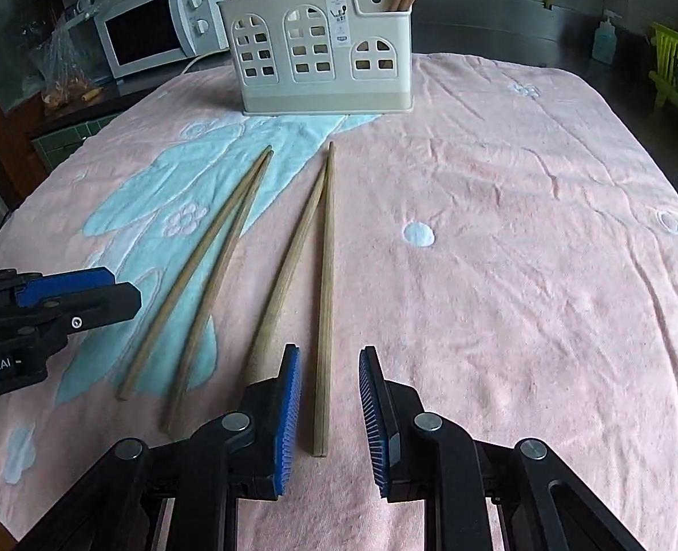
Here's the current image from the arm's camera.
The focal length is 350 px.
Q1. I want to know how far the surface at (518, 77) is from the camera. In cm, please. Format: JSON
A1. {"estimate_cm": 40.9}

Q2. I want to know how far the surface at (616, 149) is from the camera. In cm, please. Format: JSON
A2. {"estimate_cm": 26.8}

Q3. I want to know how far the surface at (300, 234) is from the camera. In cm, please. Format: JSON
A3. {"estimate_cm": 22.0}

Q4. I want to know how far the surface at (78, 326) is from the camera. In cm, please. Format: JSON
A4. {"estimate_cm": 12.0}

Q5. I want to know how far the surface at (213, 228) is from the camera. In cm, please. Format: JSON
A5. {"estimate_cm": 23.2}

Q6. I want to know how far the surface at (359, 137) is from the camera. In cm, please. Format: JSON
A6. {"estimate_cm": 29.8}

